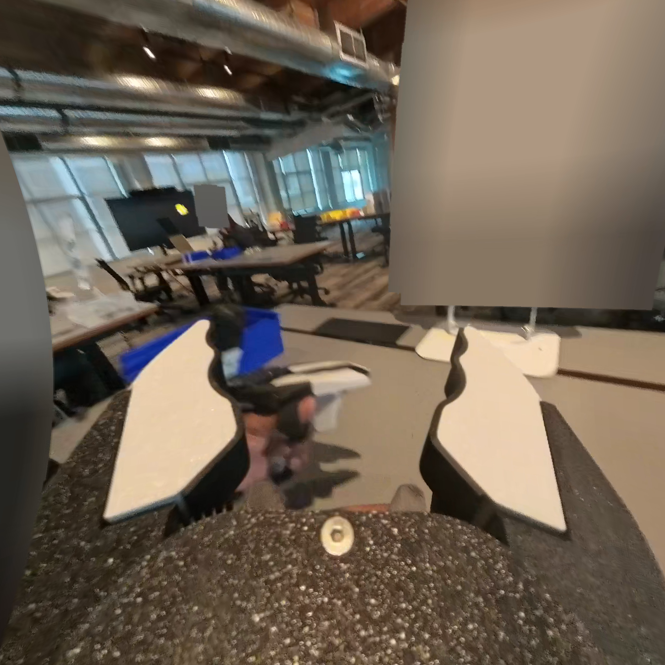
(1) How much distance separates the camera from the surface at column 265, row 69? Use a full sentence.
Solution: By my estimate, the surface at column 265, row 69 is 451.6 cm from the camera.
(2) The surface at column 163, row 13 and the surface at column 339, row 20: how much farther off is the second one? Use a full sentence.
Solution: Taking the surface at column 163, row 13 as the reference, the surface at column 339, row 20 is farther away by 172.7 cm.
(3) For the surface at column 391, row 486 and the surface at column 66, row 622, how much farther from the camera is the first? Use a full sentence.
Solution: Relative to the camera, the surface at column 391, row 486 is deeper than the surface at column 66, row 622 by 29.0 cm.
